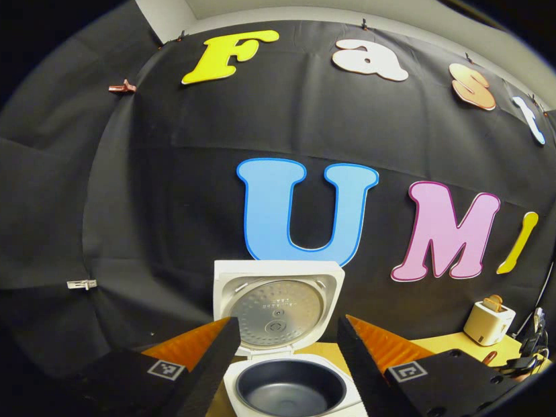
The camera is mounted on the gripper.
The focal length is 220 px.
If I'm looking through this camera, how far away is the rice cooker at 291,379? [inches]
approx. 13 inches
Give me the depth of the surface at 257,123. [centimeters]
approx. 49 centimeters
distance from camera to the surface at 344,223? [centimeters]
approx. 47 centimeters
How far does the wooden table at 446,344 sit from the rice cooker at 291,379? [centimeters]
approx. 61 centimeters
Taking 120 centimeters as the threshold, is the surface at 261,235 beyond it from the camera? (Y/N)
N
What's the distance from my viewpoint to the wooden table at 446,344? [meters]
approx. 0.44 meters
